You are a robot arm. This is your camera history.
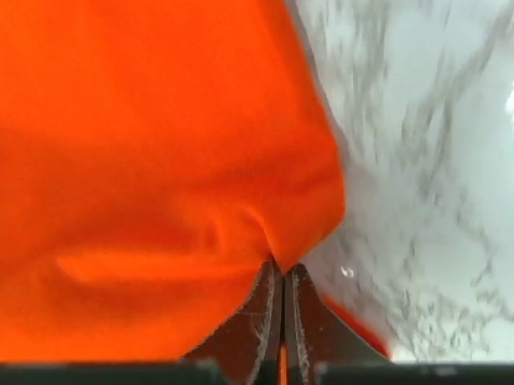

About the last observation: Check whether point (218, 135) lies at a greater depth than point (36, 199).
nope

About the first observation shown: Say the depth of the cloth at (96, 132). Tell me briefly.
177 mm.

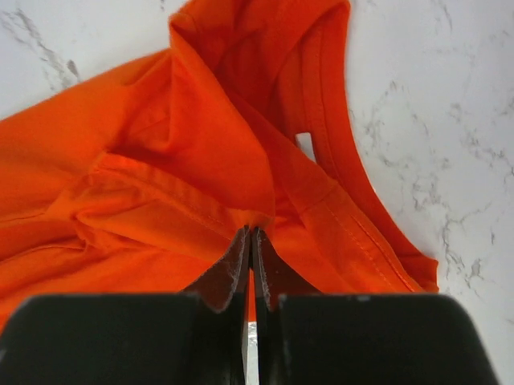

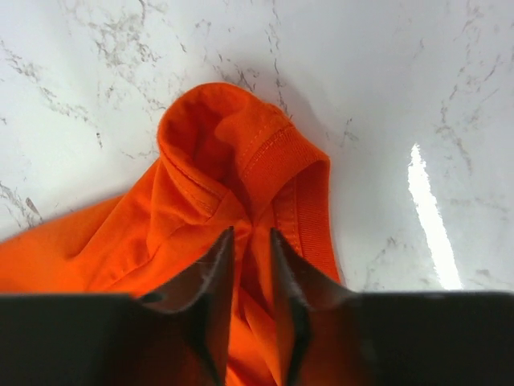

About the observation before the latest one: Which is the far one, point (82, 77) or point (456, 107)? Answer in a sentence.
The more distant is point (82, 77).

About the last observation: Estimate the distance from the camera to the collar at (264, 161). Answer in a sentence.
It's about 141 mm away.

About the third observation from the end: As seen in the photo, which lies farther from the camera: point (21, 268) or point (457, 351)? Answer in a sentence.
Point (21, 268) sits farther back.

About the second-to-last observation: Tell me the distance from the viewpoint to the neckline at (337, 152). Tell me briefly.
205 mm or so.

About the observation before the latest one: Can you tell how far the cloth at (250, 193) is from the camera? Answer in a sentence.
It's roughly 218 mm from the lens.

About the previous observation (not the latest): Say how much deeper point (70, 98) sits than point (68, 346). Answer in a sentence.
Point (70, 98) sits 205 mm further back.

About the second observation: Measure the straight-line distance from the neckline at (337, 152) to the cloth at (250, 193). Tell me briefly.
Estimated: 64 mm.

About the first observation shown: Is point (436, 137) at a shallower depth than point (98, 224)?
yep

